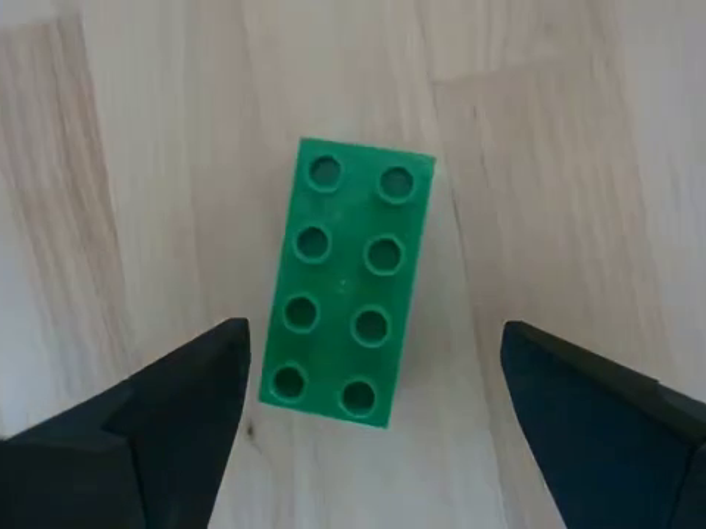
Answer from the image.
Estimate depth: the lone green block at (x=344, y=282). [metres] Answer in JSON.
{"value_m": 0.106}
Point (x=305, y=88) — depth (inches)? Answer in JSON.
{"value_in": 5.2}
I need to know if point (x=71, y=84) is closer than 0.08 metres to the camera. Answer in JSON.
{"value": false}
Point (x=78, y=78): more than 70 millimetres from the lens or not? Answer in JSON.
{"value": true}
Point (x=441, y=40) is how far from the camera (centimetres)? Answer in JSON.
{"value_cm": 12.9}
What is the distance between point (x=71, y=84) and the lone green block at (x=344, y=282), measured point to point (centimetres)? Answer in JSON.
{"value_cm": 10.3}
